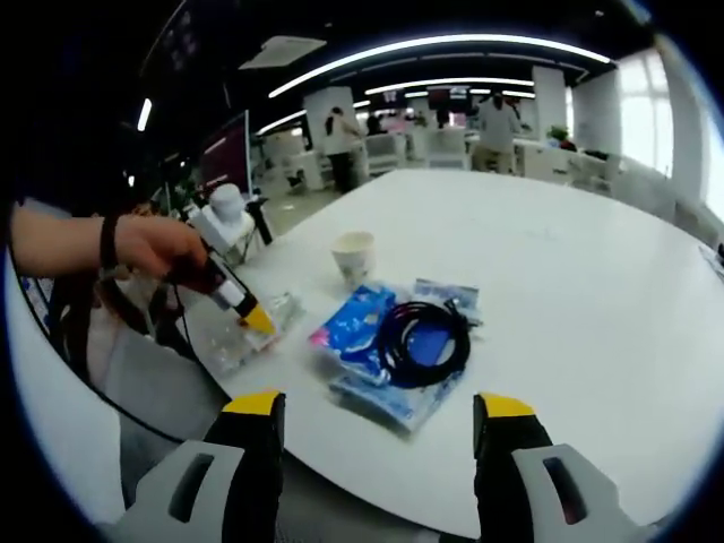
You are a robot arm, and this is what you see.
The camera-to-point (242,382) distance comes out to 28.1 centimetres.
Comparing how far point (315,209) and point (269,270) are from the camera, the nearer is point (269,270).
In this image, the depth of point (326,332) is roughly 29.6 centimetres.
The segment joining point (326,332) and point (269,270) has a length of 30.3 centimetres.
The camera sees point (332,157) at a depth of 301.9 centimetres.
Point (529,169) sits 232.9 centimetres from the camera.
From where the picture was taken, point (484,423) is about 7.2 centimetres away.
